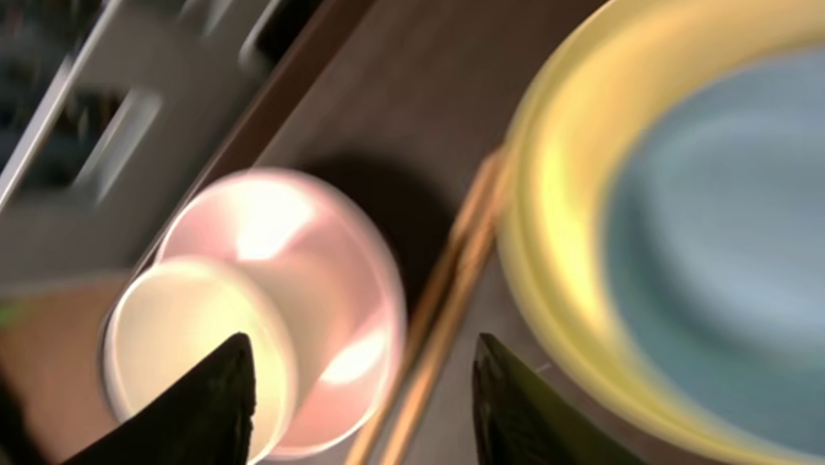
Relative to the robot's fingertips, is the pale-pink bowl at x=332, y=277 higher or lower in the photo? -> Higher.
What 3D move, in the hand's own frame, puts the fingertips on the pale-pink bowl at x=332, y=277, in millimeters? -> 11 mm to the left; 35 mm down; 88 mm forward.
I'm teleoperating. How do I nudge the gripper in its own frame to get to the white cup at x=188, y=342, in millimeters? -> 62 mm to the left; 46 mm down; 61 mm forward.
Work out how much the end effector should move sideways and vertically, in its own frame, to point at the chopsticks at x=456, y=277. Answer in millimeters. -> 45 mm to the right; 51 mm down.
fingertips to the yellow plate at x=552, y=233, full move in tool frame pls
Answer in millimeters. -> 84 mm to the right; 26 mm down; 108 mm forward.
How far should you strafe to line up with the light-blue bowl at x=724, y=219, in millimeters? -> 145 mm to the right.
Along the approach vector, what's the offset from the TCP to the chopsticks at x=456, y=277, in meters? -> Around 0.11 m.
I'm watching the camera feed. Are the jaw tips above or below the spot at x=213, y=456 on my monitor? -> Above.
